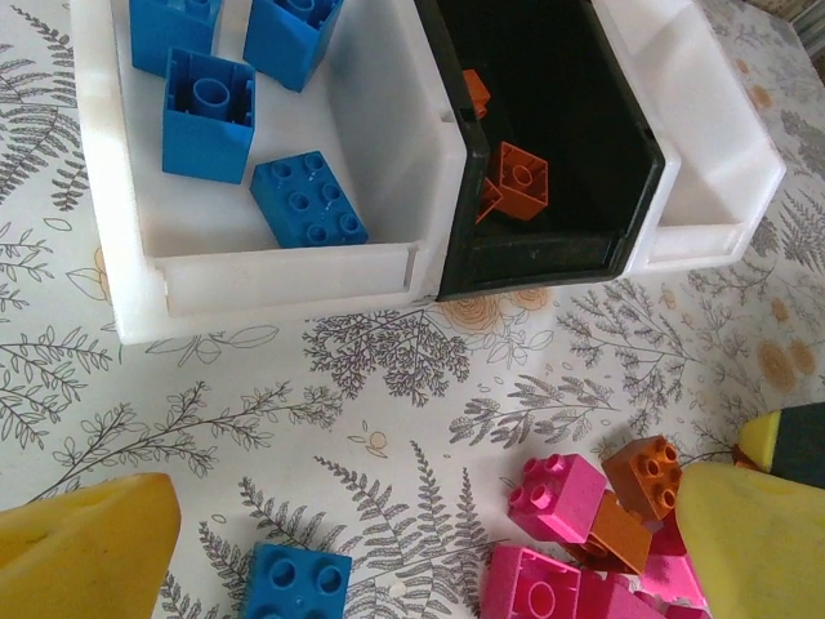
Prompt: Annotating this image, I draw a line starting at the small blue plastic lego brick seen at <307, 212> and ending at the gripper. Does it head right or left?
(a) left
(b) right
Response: (b) right

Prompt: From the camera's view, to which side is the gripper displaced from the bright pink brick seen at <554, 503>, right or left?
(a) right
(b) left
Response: (b) left

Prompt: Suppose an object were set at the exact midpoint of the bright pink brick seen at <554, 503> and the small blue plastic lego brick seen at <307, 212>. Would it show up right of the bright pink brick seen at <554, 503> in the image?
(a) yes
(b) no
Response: (b) no

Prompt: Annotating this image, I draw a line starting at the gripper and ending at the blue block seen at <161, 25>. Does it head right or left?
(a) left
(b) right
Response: (a) left

